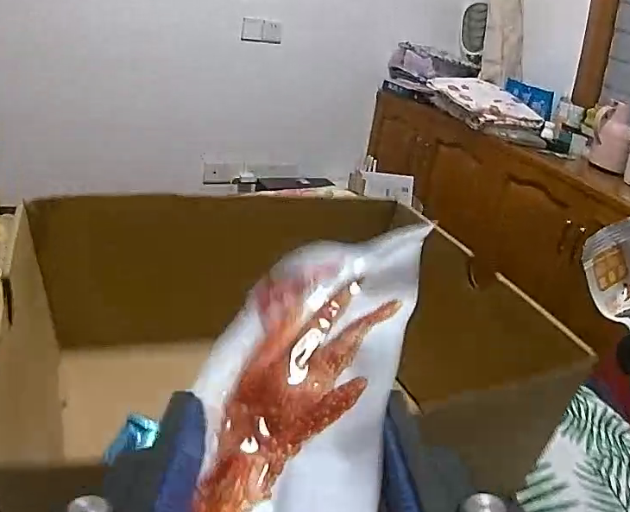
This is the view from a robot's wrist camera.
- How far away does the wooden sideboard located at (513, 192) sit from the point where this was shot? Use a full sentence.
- From the viewpoint of this photo, the wooden sideboard located at (513, 192) is 66.0 inches away.
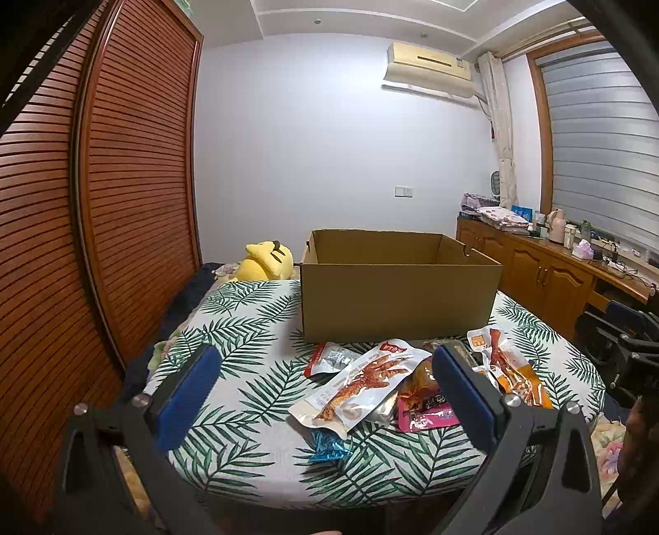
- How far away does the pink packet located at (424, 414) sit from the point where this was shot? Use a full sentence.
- From the viewpoint of this photo, the pink packet located at (424, 414) is 8.8 inches away.
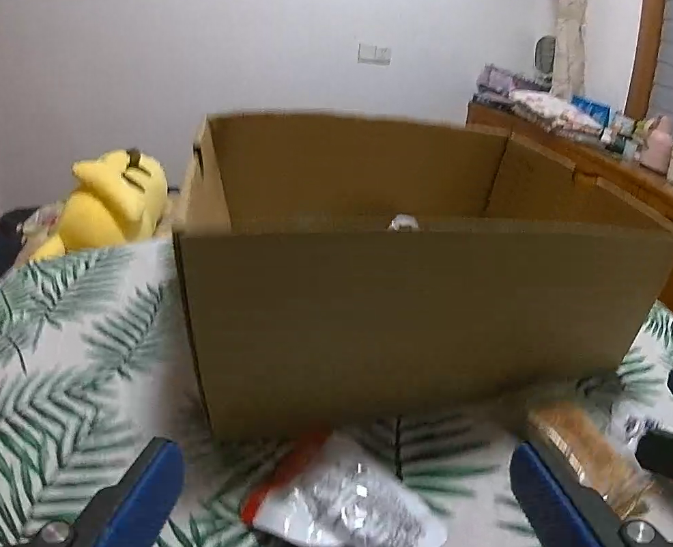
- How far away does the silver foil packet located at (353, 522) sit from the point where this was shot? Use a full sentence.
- From the viewpoint of this photo, the silver foil packet located at (353, 522) is 5.9 inches away.
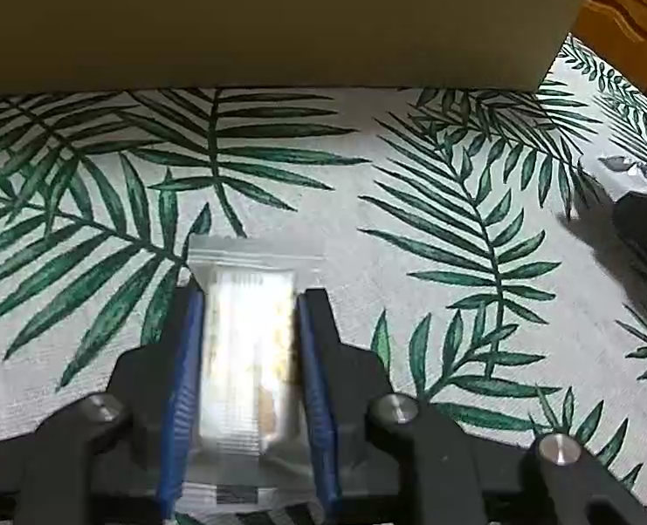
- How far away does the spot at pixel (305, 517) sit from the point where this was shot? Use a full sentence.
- From the viewpoint of this photo, the spot at pixel (305, 517) is 4.2 inches away.
